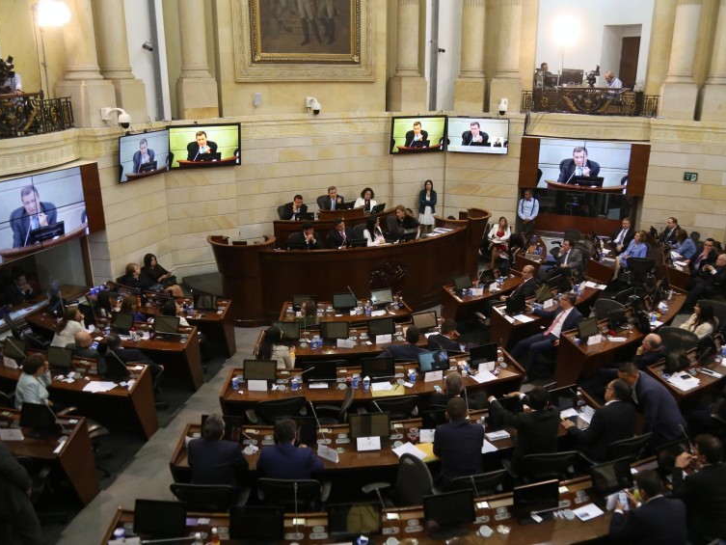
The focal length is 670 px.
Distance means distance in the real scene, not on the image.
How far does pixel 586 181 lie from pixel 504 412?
10110 millimetres

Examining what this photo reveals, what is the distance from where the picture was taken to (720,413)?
23.2ft

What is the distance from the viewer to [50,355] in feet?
26.1

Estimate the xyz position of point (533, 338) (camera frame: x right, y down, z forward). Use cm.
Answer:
(246, 95, 964)

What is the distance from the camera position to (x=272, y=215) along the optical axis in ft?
50.6

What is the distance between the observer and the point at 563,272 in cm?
1139

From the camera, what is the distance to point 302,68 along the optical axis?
590 inches

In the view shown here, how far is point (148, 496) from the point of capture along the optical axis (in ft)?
23.1

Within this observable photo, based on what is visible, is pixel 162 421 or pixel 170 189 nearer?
pixel 162 421

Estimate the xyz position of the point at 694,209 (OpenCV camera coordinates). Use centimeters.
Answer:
(706, -133, 1422)

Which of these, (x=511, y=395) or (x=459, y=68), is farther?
(x=459, y=68)

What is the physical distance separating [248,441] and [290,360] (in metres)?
1.84

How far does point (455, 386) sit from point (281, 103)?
399 inches

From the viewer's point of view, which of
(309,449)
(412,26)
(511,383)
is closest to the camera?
(309,449)

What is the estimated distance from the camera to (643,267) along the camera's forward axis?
37.9 feet

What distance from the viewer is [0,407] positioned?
7.04 meters

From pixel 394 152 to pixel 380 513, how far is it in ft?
39.0

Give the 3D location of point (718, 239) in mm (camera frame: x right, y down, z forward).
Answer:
(7549, -695, 14185)

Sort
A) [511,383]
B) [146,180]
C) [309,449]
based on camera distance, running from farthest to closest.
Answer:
1. [146,180]
2. [511,383]
3. [309,449]

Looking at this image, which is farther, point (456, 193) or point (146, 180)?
point (456, 193)

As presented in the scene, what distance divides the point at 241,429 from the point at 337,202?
900 centimetres

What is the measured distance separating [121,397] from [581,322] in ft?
19.1

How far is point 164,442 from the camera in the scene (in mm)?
8092
